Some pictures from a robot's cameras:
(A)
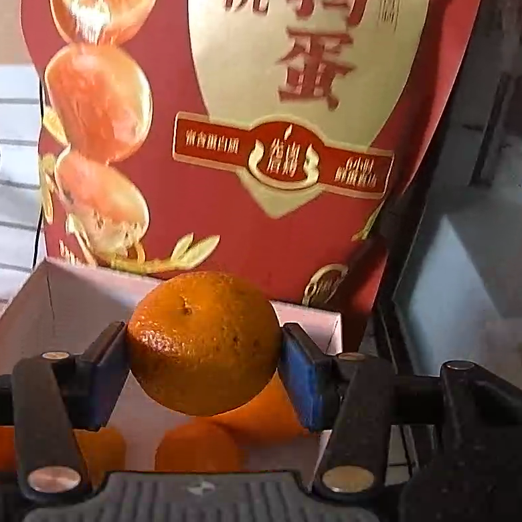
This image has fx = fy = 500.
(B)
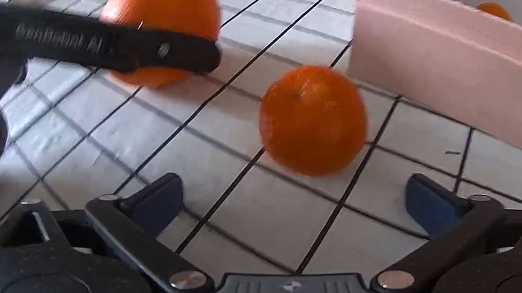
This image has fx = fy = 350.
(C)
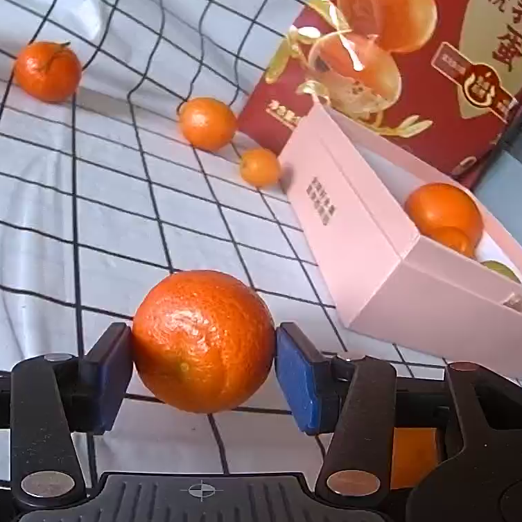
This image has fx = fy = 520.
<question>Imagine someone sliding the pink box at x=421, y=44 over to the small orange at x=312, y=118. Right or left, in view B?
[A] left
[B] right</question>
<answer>A</answer>
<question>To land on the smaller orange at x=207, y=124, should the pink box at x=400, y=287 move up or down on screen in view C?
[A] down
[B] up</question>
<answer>B</answer>
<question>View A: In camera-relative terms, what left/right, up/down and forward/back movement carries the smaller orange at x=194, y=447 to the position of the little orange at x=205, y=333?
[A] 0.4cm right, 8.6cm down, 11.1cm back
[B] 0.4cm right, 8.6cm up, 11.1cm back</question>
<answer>B</answer>
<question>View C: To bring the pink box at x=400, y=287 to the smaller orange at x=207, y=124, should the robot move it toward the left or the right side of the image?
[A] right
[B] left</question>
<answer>B</answer>
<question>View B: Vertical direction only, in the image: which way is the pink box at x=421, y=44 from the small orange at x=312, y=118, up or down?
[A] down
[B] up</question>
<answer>B</answer>
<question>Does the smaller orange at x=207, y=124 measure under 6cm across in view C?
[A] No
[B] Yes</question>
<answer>B</answer>
